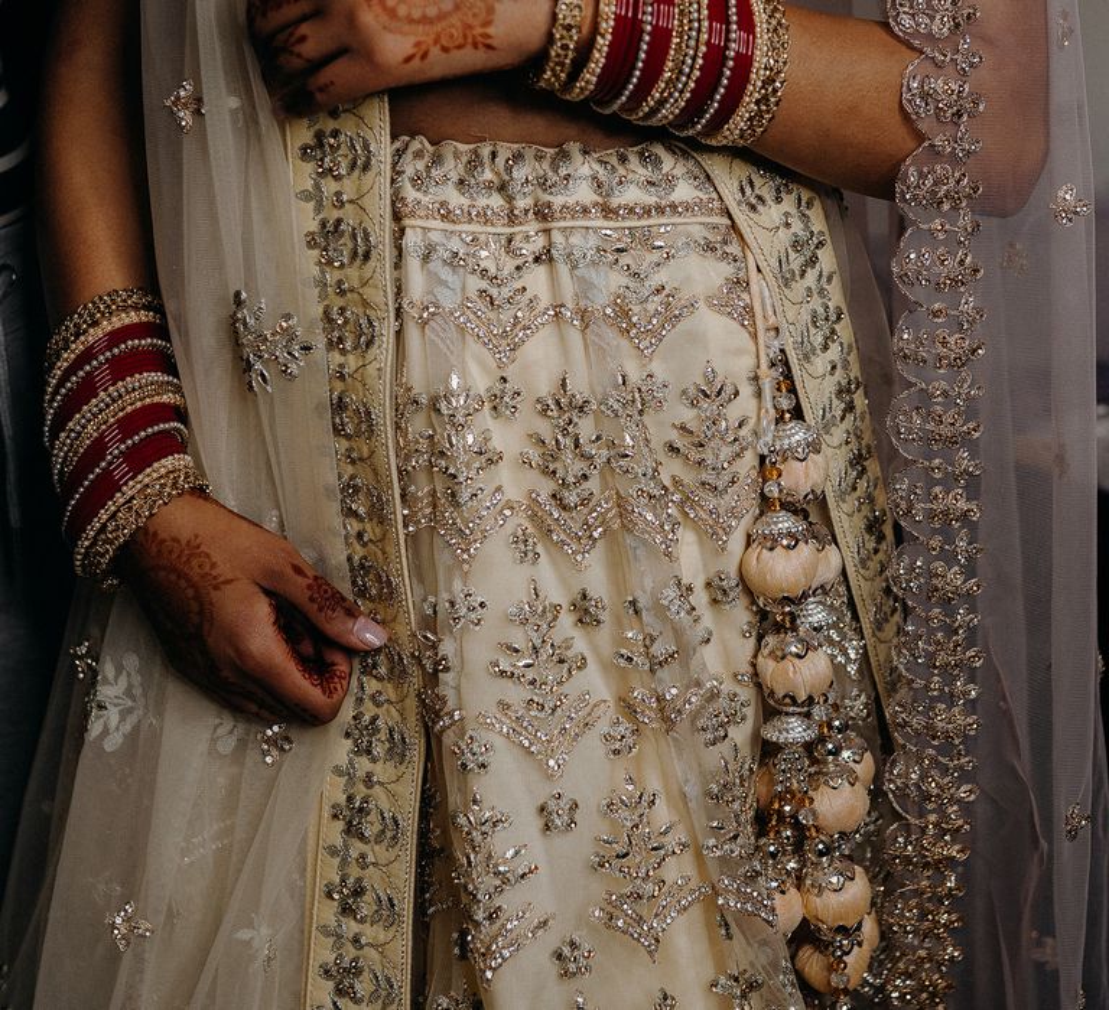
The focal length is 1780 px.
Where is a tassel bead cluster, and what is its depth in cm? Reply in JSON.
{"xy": [803, 701], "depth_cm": 77.5}
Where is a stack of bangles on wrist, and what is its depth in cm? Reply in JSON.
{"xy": [114, 423], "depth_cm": 78.4}
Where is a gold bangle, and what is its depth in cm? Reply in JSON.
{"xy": [133, 511], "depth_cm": 77.6}
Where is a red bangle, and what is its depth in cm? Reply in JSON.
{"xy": [107, 381], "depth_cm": 79.1}
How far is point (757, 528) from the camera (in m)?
0.778
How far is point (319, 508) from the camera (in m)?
0.785
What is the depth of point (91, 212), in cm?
82.0
